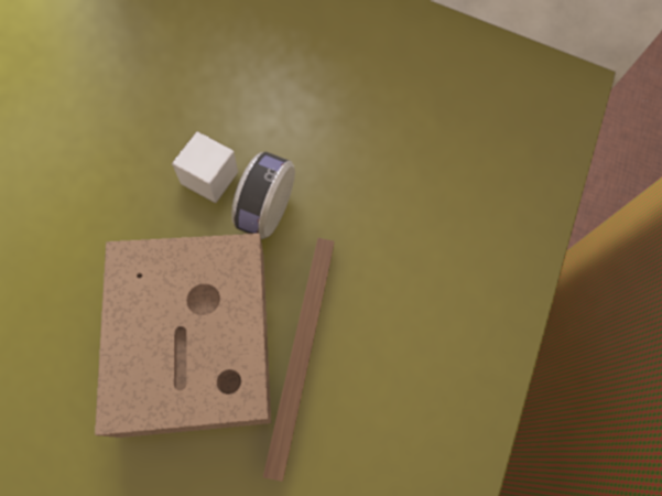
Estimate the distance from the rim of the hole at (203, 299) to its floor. about 15 mm
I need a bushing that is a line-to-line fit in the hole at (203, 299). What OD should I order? about 30 mm
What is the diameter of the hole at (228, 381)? about 22 mm
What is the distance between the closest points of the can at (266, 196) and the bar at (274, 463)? about 48 mm
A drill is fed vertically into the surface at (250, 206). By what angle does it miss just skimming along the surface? about 46°
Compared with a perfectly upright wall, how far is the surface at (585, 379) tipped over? about 0°
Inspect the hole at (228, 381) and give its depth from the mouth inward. about 23 mm
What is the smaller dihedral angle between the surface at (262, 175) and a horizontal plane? about 0°
